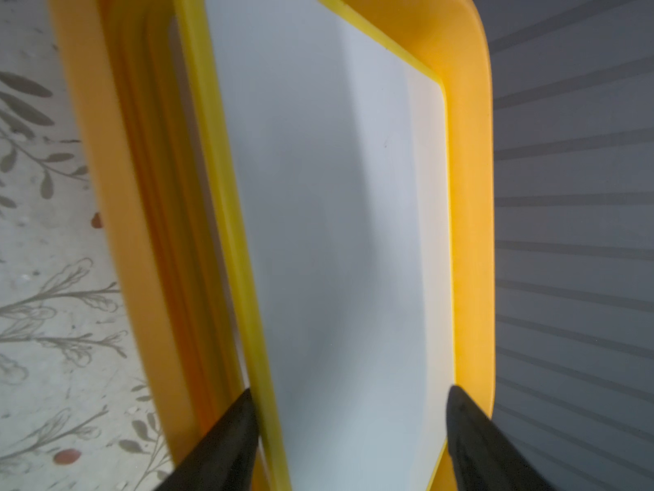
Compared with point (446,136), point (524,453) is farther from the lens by 0.22 m.
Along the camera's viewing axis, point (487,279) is 0.24 m out.
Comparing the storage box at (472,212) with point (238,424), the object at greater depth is the storage box at (472,212).
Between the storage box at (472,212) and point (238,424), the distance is 0.23 m.
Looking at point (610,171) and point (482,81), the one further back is point (610,171).
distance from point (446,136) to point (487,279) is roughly 0.12 m
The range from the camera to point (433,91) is 0.20 m.
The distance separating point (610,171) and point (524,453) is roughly 0.45 m.
